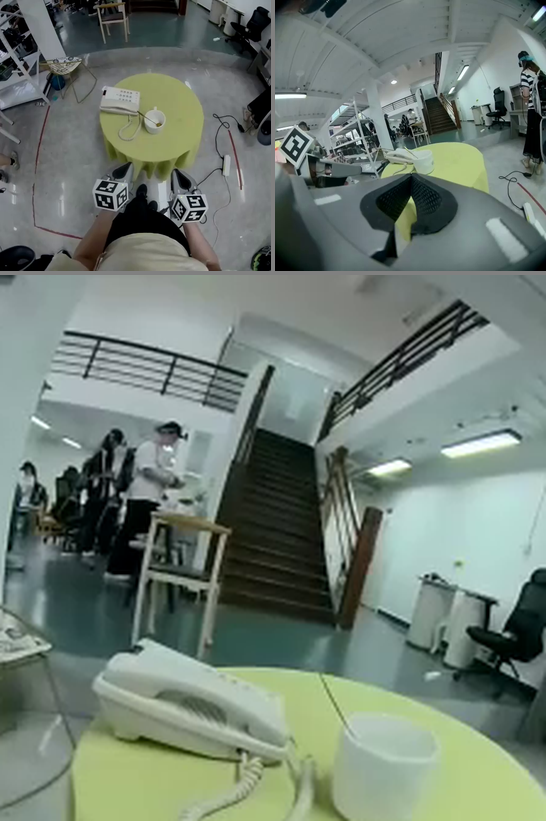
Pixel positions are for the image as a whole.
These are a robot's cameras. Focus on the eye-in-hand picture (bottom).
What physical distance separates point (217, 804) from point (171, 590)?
2892mm

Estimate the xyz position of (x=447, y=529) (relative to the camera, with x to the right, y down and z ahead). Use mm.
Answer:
(1942, -290, 3993)

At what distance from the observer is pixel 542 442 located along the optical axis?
2.95 meters

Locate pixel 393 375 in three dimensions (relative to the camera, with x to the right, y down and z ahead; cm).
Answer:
(131.0, -216.1, 441.0)

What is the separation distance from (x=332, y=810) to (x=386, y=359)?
5620 mm

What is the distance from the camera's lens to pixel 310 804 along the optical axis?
29.1 centimetres

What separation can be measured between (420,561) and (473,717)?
2.60m

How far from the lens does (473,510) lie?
143.83 inches

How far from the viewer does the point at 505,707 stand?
2.00m

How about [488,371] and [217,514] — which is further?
[217,514]

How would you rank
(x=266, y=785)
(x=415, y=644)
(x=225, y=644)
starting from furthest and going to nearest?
(x=415, y=644), (x=225, y=644), (x=266, y=785)

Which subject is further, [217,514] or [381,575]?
[381,575]

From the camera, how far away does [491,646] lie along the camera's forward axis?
2325mm

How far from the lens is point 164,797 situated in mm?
285

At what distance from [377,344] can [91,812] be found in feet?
26.28

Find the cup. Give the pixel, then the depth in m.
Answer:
[383, 770], 0.251 m

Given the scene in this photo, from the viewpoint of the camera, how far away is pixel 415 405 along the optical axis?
11.085 feet

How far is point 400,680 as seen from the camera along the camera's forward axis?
2214mm
